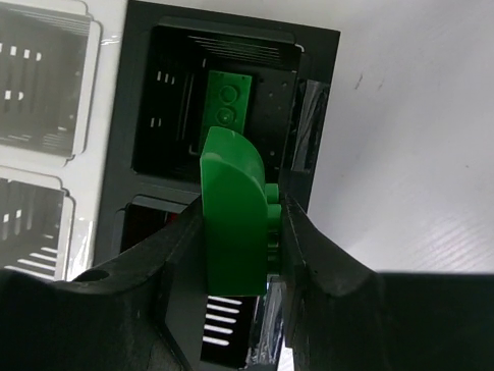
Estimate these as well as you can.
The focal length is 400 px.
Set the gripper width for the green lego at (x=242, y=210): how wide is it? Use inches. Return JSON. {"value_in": 0.9}
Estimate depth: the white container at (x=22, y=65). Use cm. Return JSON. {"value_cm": 26.1}
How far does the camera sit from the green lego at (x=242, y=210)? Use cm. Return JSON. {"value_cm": 11.8}
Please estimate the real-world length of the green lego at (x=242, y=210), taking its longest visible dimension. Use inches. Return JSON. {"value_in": 2.0}
